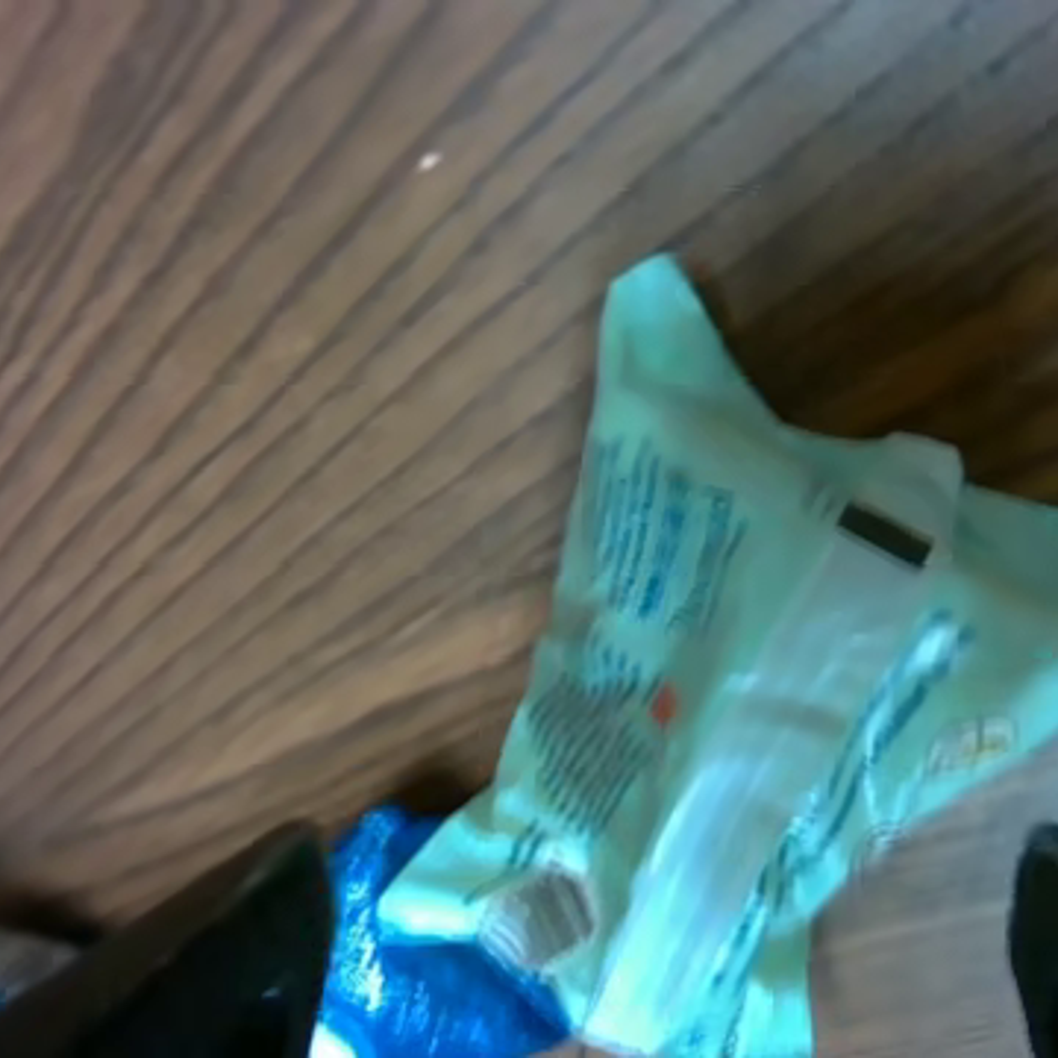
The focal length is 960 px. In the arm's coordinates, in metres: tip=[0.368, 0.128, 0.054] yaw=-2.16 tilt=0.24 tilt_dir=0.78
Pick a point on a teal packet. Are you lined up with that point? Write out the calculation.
Teal packet: pixel (841, 627)
Going straight down, the gripper lands at: (705, 762)
Gap right in the picture ≈ 0.014 m
Gap up in the picture ≈ 0.017 m
Picture right, in the arm's axes = (cos(yaw), sin(yaw)) = (cos(-2.16), sin(-2.16)) = (-0.556, -0.831)
Picture up, in the arm's axes = (-sin(yaw), cos(yaw)) = (0.831, -0.556)
Move = gap right × picture right + gap up × picture up = 0.014 × (-0.556, -0.831) + 0.017 × (0.831, -0.556) = (0.006, -0.021) m
Target = tip + move = (0.368, 0.128) + (0.006, -0.021) = (0.374, 0.107) m
Distance to move = √(0.006² + (-0.021)²) = 0.022 m
Lined up (within 0.02 m)? 0.022 ≥ 0.02, so no
